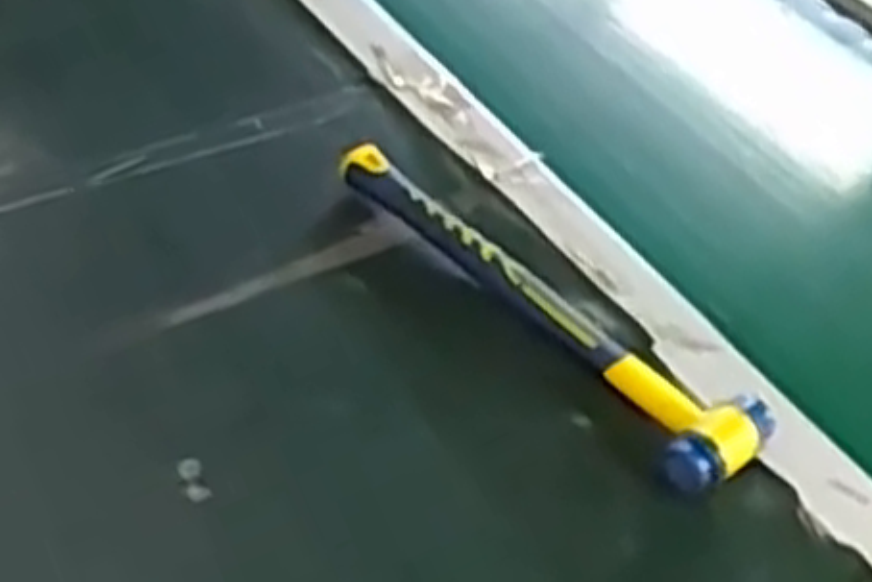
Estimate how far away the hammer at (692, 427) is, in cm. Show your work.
Edges: (339, 170), (762, 450)
Real span across the line of sight ≈ 24.2 cm
Apparent span = √((762 - 339)² + (450 - 170)²) = 507 px
Focal length ≈ 1440 px
Depth = focal length · real span / apparent span = 1440 · 24.2 / 507 = 68.7 cm
